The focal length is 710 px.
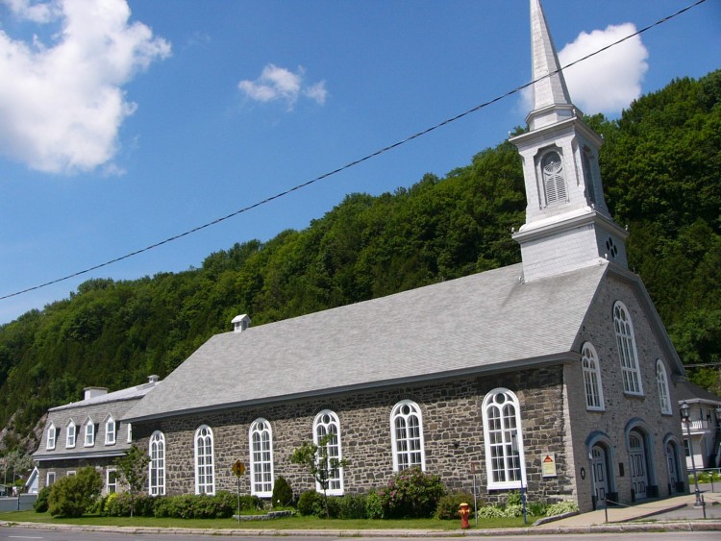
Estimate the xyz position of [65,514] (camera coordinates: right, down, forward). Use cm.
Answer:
(-1376, 1140, 3312)

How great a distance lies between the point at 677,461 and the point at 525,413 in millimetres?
9037

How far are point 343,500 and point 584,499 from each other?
8.43m

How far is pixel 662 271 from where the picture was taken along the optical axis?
54.5 metres

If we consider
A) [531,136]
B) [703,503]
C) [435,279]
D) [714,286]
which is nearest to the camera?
[703,503]

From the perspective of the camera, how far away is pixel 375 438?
25.3 metres

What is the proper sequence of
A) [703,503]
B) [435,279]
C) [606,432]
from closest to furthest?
[703,503] < [606,432] < [435,279]

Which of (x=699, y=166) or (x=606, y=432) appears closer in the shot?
(x=606, y=432)

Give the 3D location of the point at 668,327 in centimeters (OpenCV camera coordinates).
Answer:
(2275, 419, 5238)

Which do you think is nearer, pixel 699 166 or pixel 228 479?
pixel 228 479

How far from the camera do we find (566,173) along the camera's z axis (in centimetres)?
2670

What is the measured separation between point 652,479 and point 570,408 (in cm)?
625

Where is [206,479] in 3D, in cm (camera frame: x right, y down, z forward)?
(-669, 904, 3073)

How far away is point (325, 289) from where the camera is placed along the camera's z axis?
77.0 m

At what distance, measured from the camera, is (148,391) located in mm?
37500

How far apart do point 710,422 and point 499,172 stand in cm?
2859

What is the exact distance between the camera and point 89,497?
33219 millimetres

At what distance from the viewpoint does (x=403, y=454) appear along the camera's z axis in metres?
24.5

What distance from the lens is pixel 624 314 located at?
85.5 ft

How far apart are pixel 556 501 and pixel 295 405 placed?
11.2 meters

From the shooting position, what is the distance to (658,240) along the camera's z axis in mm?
56875

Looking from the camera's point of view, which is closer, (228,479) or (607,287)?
(607,287)

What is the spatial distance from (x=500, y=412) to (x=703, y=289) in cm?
3739
